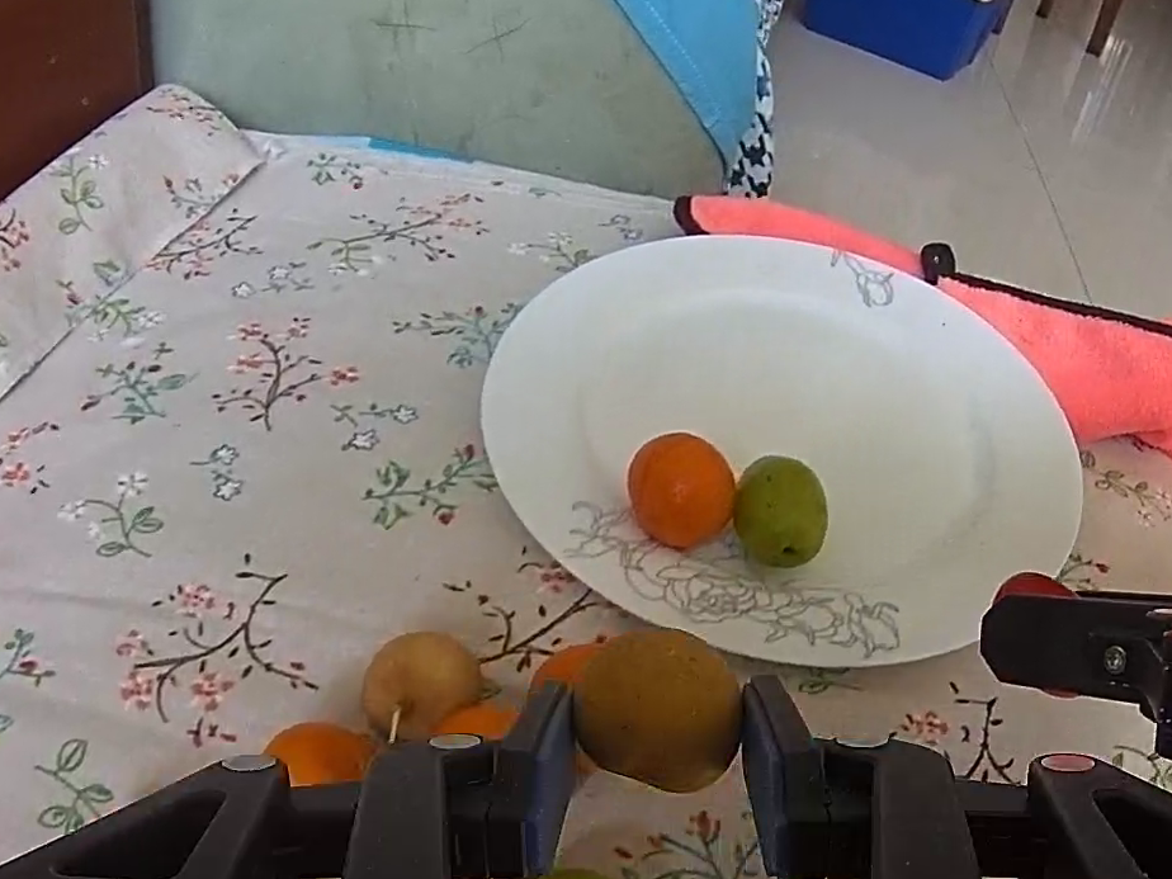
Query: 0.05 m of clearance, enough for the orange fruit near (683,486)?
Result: Yes
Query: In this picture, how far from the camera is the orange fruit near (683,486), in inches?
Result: Roughly 10.7 in
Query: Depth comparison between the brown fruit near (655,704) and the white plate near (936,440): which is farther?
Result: The white plate
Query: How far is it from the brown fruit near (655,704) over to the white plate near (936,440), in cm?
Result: Roughly 22.7 cm
